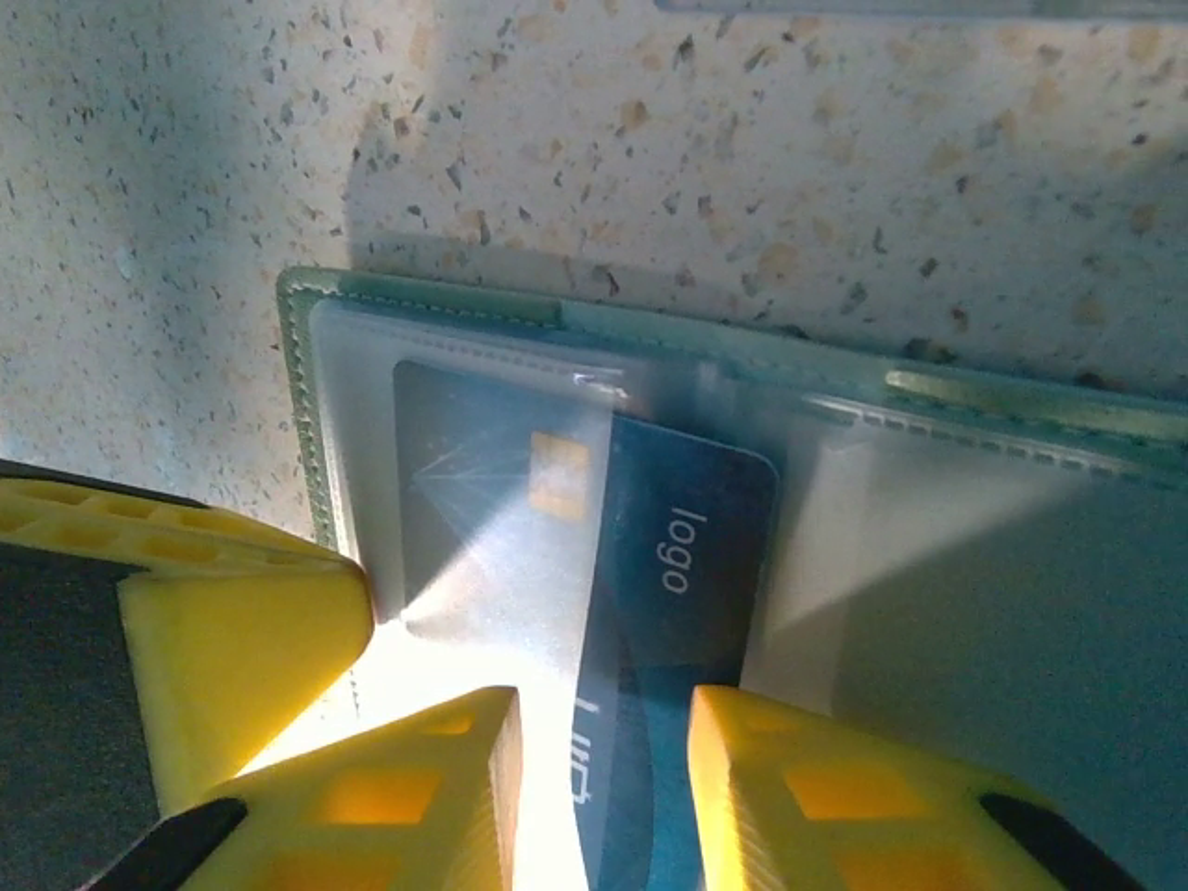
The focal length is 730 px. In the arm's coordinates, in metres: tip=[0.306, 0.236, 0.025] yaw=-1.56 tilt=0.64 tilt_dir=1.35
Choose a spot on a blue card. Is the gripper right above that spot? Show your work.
Blue card: at (682, 559)
Where the gripper would land: (632, 699)
Error right in the image: about 0.007 m
Error up in the image: about 0.022 m
Image right, in the arm's axes = (cos(yaw), sin(yaw)) = (cos(-1.56), sin(-1.56)) = (0.011, -1.000)
Image up, in the arm's axes = (-sin(yaw), cos(yaw)) = (1.000, 0.011)
Move = error right * image right + error up * image up = 0.007 * (0.011, -1.000) + 0.022 * (1.000, 0.011) = (0.022, -0.007) m
New position = tip + move = (0.306, 0.236) + (0.022, -0.007) = (0.328, 0.229) m
Distance to move = sqrt(0.022^2 + (-0.007)^2) = 0.023 m
Lined up (within 0.02 m)? 0.023 >= 0.02, so no
